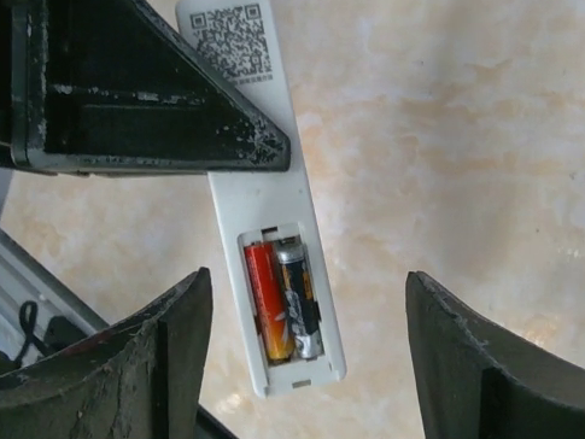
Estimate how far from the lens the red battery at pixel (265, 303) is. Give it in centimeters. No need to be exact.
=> 19 cm
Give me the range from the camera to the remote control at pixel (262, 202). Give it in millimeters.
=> 189 mm
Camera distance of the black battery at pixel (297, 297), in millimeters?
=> 190 mm
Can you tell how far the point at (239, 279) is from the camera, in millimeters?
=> 189 mm
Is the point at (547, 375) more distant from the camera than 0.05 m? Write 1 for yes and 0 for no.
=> 1
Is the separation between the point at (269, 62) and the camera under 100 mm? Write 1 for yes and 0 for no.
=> 0
